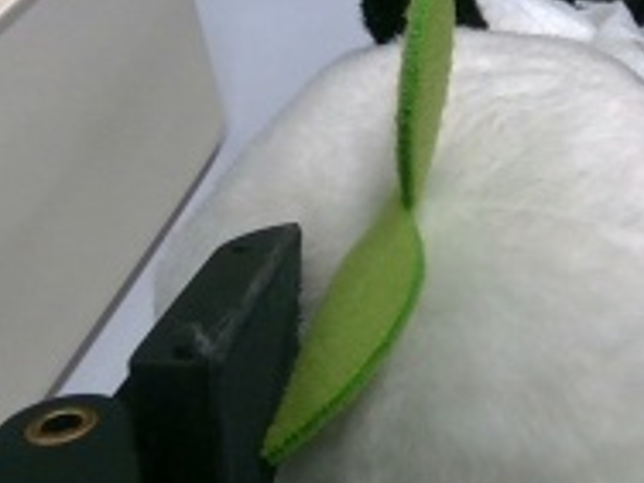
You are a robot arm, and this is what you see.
Weighing the point at [125, 453] against the point at [282, 244] for camera distance, the nearer is the point at [125, 453].
Weighing the point at [83, 166] against the point at [279, 196] for camera distance, the nearer is the point at [279, 196].
Weighing the point at [604, 83] against the point at [207, 306] for camera distance, the nearer is the point at [207, 306].
Measured from the camera, the point at [166, 337] is 7.6 cm away.
